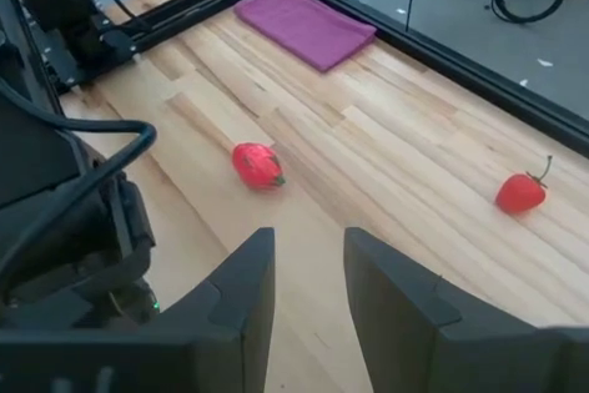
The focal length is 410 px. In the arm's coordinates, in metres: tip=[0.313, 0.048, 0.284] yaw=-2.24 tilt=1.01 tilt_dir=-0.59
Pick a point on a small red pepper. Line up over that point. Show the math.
Small red pepper: pixel (256, 161)
Spot straight below the gripper: below the image
Gap right in the image ≈ -0.068 m
Gap up in the image ≈ 0.233 m
Image right, in the arm's axes = (cos(yaw), sin(yaw)) = (cos(-2.24), sin(-2.24)) = (-0.620, -0.784)
Image up, in the arm's axes = (-sin(yaw), cos(yaw)) = (0.784, -0.620)
Move = gap right · image right + gap up · image up = -0.068 · (-0.620, -0.784) + 0.233 · (0.784, -0.620) = (0.225, -0.091) m
Target = tip + move = (0.313, 0.048) + (0.225, -0.091) = (0.538, -0.043) m
Distance to move = √(0.225² + (-0.091)²) = 0.243 m
Already lined up (within 0.02 m)? 0.243 ≥ 0.02, so no
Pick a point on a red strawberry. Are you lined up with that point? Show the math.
Red strawberry: pixel (522, 192)
Spot straight below the gripper: below the image
Gap right in the image ≈ 0.212 m
Gap up in the image ≈ 0.185 m
Image right, in the arm's axes = (cos(yaw), sin(yaw)) = (cos(-2.24), sin(-2.24)) = (-0.620, -0.784)
Image up, in the arm's axes = (-sin(yaw), cos(yaw)) = (0.784, -0.620)
Move = gap right · image right + gap up · image up = 0.212 · (-0.620, -0.784) + 0.185 · (0.784, -0.620) = (0.014, -0.281) m
Target = tip + move = (0.313, 0.048) + (0.014, -0.281) = (0.327, -0.233) m
Distance to move = √(0.014² + (-0.281)²) = 0.281 m
Lined up (within 0.02 m)? 0.281 ≥ 0.02, so no
